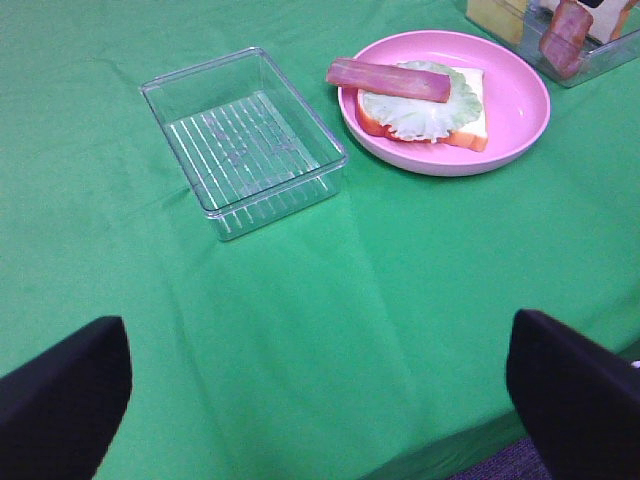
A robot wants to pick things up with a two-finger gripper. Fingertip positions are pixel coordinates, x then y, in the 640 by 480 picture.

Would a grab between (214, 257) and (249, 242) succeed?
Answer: No

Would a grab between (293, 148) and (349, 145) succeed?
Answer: Yes

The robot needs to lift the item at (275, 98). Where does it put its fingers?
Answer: [[276, 122], [313, 106]]

